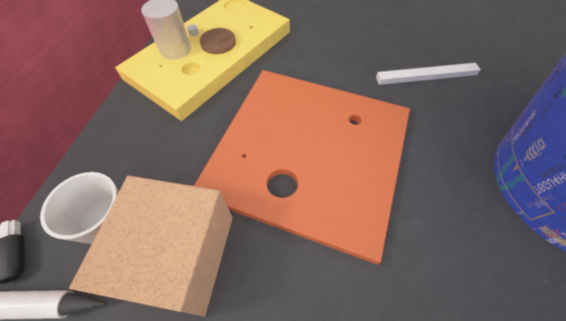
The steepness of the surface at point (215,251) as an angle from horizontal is 90 deg.
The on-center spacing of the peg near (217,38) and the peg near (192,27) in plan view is 39 mm.
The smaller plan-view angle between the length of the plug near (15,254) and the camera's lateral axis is 65 deg.
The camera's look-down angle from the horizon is 59 deg.
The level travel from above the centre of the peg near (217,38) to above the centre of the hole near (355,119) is 195 mm.
